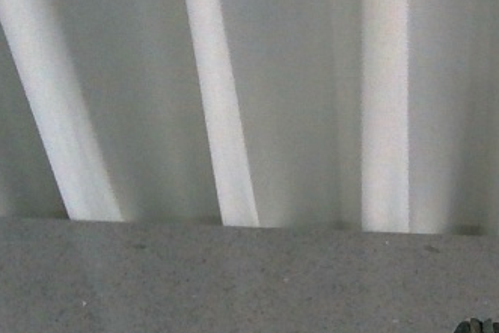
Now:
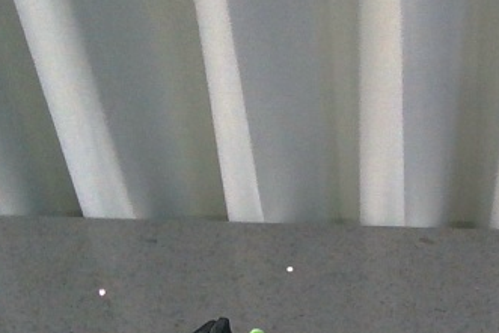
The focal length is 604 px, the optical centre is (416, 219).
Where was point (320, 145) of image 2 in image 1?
[319, 145]
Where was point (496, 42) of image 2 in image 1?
out of view
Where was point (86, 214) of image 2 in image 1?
[71, 216]
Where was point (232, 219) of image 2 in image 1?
[226, 223]
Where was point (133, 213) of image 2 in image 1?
[121, 215]
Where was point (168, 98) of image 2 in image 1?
[157, 94]
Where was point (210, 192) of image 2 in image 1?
[203, 193]
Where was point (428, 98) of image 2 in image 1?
[436, 98]
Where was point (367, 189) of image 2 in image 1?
[369, 192]
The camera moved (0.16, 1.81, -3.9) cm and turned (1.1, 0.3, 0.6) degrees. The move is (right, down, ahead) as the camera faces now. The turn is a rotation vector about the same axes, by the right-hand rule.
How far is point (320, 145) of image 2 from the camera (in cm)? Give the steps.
In image 1: (319, 145)
Lens distortion: small
Corrected for the turn = (319, 145) rotated by (-1.1, -0.3, -0.6) degrees = (315, 158)
Disparity in y = 158 − 145 = 13 px
Pixels from centre = 158 − 219 = -61 px
Depth = (focal length × move down − pixels from centre × move ahead) ÷ disparity = (604 × 1.81 − (-61) × (-3.9)) ÷ 13 = (1093.24 − 237.9) ÷ 13 = 855.34 ÷ 13 = 65.8 cm
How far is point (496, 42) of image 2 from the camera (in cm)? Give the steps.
In image 1: out of view, so can't triangulate
Depth ≈ 58.6 cm
